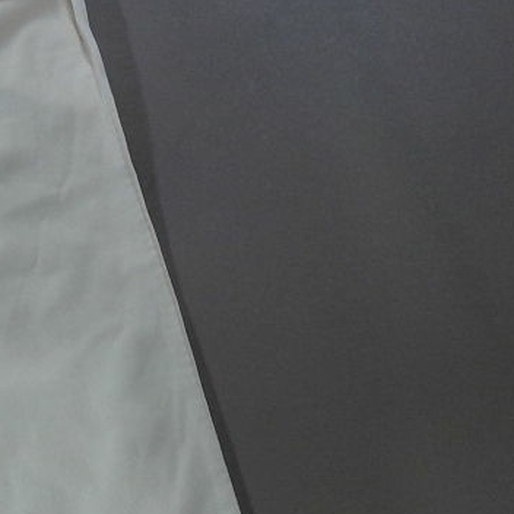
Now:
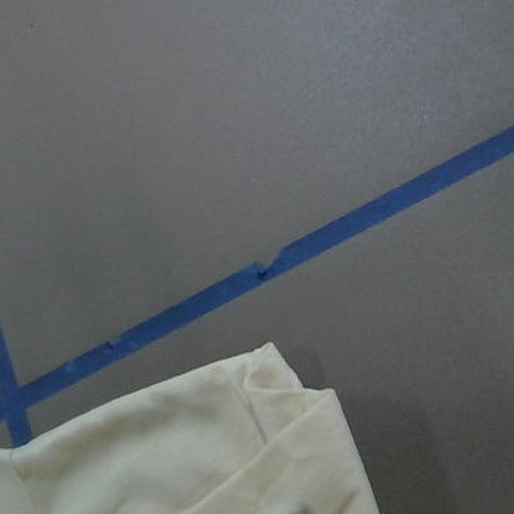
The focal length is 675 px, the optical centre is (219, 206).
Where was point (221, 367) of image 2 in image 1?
out of view
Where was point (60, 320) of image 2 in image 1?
out of view
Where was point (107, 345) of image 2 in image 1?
out of view
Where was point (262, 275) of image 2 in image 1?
out of view
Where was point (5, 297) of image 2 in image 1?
out of view
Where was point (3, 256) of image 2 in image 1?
out of view
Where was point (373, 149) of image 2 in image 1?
out of view
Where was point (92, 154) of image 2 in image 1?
out of view
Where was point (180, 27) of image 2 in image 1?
out of view
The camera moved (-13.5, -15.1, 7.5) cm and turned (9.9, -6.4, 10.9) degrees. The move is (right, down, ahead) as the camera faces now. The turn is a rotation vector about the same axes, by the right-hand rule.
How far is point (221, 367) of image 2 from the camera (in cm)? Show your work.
In image 1: out of view, so can't triangulate
Depth ≈ 27.8 cm
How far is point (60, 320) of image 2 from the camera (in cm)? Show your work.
In image 1: out of view, so can't triangulate
Depth ≈ 31.1 cm
